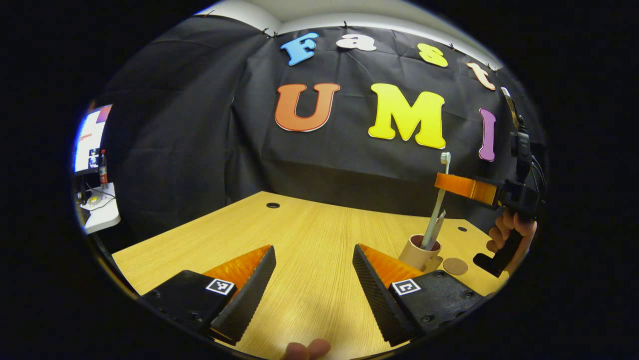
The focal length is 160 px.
Prompt: Is the spot at pixel (233, 129) further back in the scene than the spot at pixel (378, 293)?
Response: Yes

Prompt: If I'm looking through this camera, how far away is the spot at pixel (297, 140)? Reply in plain English.
Response: The spot at pixel (297, 140) sits about 0.812 m away.

Prompt: Distance of the spot at pixel (332, 206) from the lens? Reply in plain English.
Response: The camera is 0.803 m from the spot at pixel (332, 206).

Prompt: What distance is the spot at pixel (233, 99) from the camera at? Reply in plain English.
Response: Depth: 0.786 m.

Prompt: What depth does the camera see the spot at pixel (378, 147) at? Reply in plain English.
Response: It's roughly 0.737 m from the lens.

Prompt: How much distance separates the camera from the spot at pixel (274, 122)? Reply in plain English.
Response: About 0.824 m from the camera.

Prompt: Based on this photo, what's the distance between the spot at pixel (378, 147) and the spot at pixel (378, 293)? Reply in plain English.
Response: 0.765 m or so.

